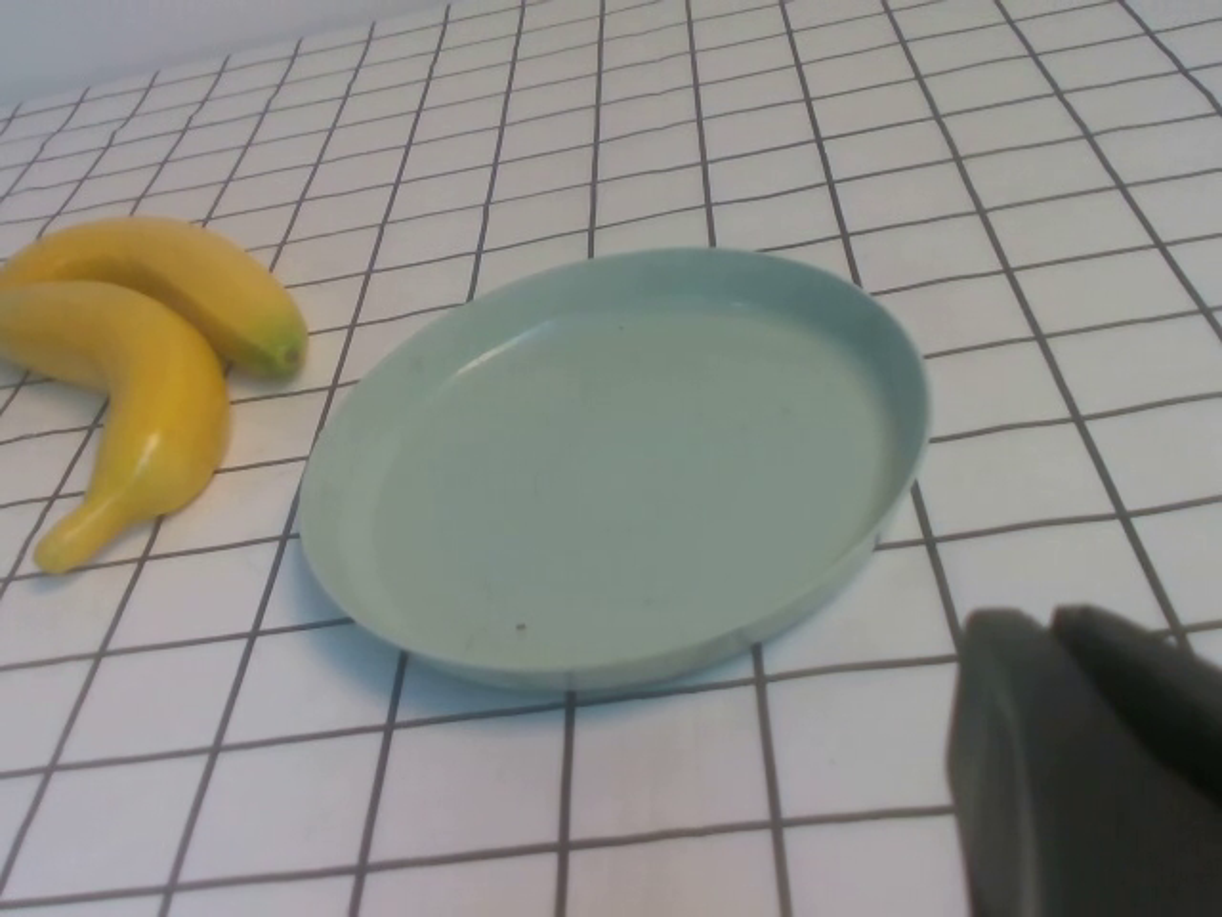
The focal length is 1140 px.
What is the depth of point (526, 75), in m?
0.598
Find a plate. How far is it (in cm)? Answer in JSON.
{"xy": [631, 459], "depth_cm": 34.3}
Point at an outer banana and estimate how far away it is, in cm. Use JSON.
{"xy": [96, 335], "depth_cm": 40.9}
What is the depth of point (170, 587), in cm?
34.9
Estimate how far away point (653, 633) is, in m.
0.290
